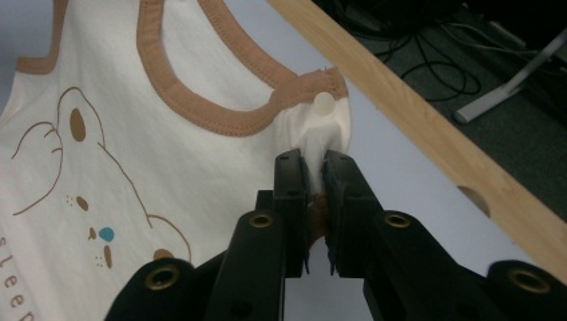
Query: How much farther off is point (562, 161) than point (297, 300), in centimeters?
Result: 102.7 centimeters
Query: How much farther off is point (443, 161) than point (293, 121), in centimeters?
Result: 25.1 centimeters
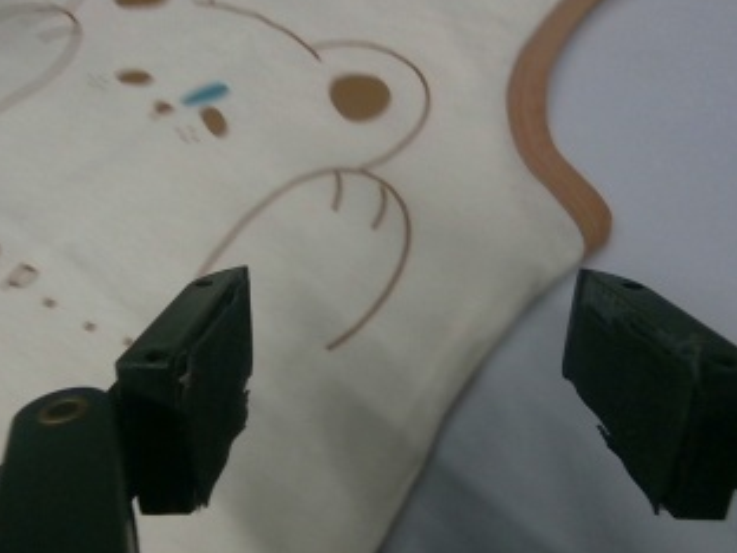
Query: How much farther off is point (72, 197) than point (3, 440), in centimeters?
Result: 3.5 centimeters
